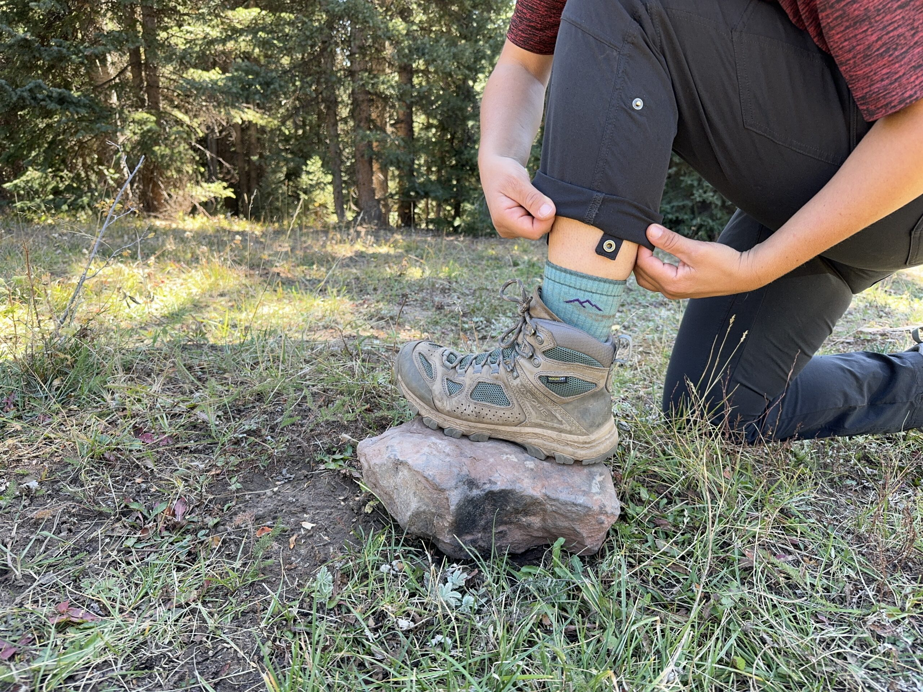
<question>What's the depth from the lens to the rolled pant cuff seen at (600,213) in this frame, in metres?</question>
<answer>0.799 m</answer>
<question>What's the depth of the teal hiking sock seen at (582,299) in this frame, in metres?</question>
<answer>0.855 m</answer>
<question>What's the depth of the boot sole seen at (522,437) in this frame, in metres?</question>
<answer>0.916 m</answer>
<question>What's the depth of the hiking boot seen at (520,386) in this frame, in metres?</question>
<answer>0.889 m</answer>
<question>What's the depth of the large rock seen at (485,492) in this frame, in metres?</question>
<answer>0.869 m</answer>
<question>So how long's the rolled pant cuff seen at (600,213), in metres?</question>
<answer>0.156 m</answer>
